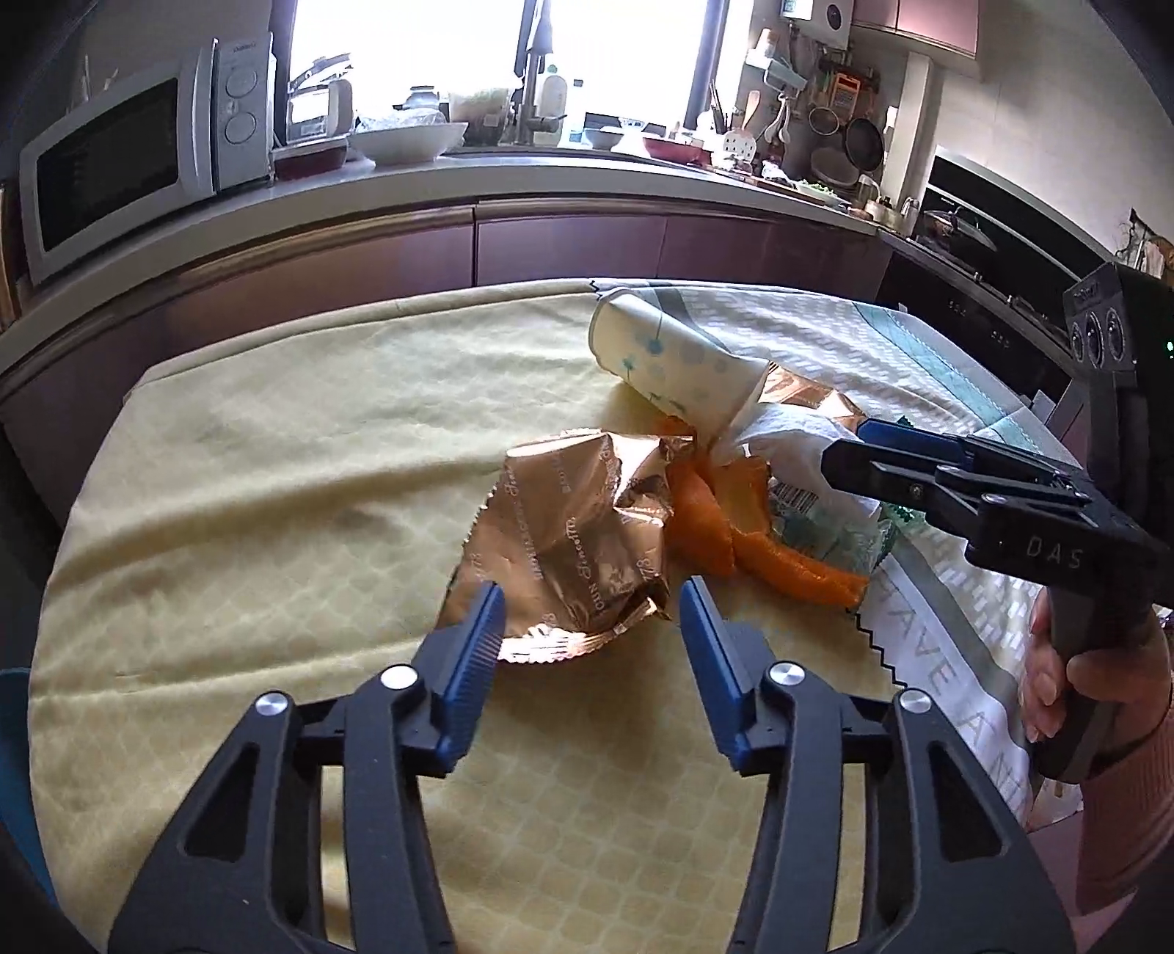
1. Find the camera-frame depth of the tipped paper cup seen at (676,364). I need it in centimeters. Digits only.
18.9
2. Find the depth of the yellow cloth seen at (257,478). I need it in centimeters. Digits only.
16.5
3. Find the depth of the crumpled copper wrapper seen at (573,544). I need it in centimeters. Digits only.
13.7
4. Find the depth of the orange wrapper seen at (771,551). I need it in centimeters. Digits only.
16.3
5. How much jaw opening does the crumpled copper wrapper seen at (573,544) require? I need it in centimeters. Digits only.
6.3
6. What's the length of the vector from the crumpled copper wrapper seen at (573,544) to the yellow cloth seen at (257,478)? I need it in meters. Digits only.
0.150
